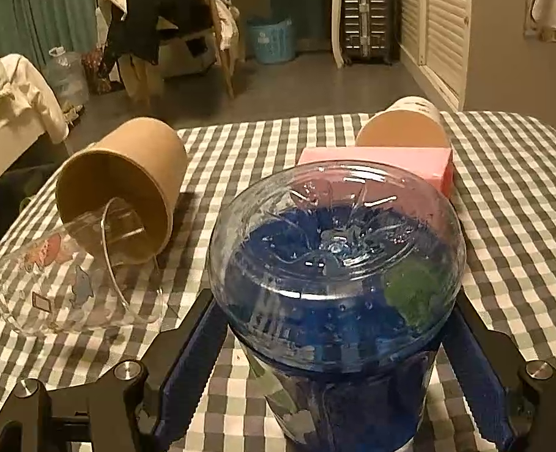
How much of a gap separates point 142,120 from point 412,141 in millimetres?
204

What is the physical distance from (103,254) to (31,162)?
1.74 metres

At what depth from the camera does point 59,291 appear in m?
0.17

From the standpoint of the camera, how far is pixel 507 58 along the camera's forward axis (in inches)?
38.82

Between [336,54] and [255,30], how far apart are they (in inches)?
22.71

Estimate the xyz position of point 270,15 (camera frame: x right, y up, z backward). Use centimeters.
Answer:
(-9.4, 143.0, -230.0)

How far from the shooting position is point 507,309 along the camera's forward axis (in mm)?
182

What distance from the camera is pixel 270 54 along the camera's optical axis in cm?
230.9

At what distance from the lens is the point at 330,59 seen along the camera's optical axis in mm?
2284

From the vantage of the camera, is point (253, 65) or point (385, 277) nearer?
point (385, 277)

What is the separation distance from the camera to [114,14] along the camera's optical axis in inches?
56.99

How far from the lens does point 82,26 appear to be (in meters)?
2.54

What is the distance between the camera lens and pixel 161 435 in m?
0.07

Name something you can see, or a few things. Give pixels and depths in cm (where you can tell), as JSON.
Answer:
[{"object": "brown paper cup", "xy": [126, 184], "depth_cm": 24.2}, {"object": "blue plastic water bottle", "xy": [337, 288]}, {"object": "clear glass cup", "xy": [65, 276]}, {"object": "pink box", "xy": [385, 156]}]

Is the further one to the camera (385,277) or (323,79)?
(323,79)

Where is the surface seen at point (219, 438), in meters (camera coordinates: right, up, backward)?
(-0.030, -0.098, -0.154)

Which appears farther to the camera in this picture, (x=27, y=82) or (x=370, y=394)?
(x=27, y=82)
